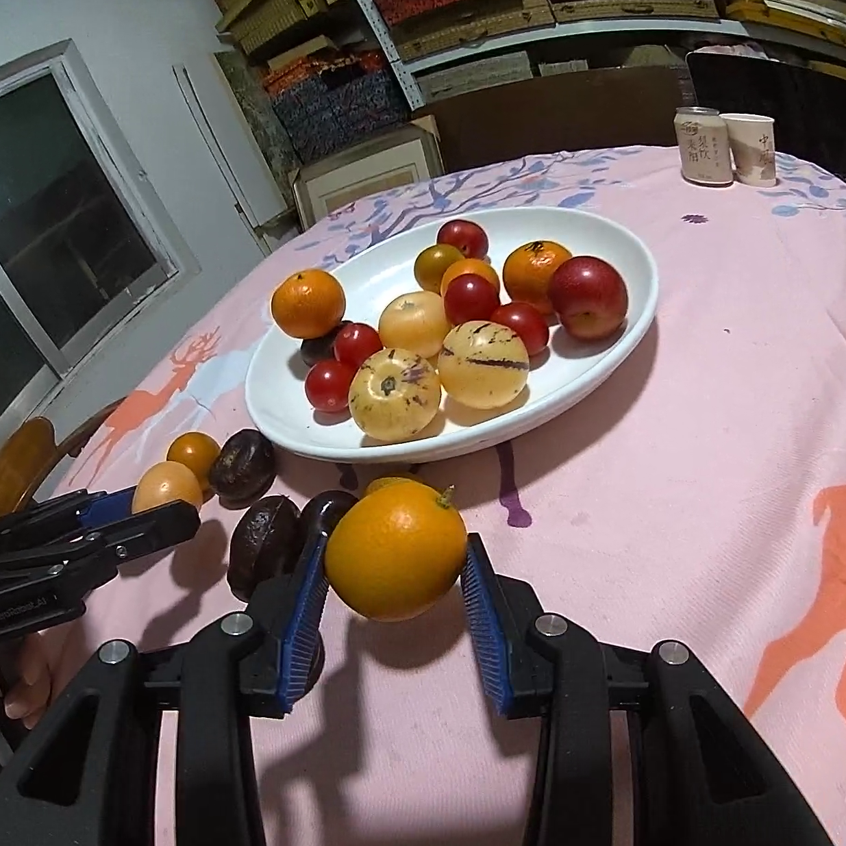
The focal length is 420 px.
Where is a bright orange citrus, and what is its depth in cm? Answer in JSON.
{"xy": [396, 551], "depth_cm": 10.5}
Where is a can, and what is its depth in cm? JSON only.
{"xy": [701, 146], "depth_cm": 27.8}
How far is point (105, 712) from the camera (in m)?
0.048
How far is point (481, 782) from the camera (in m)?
0.091
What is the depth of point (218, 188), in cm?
128.0
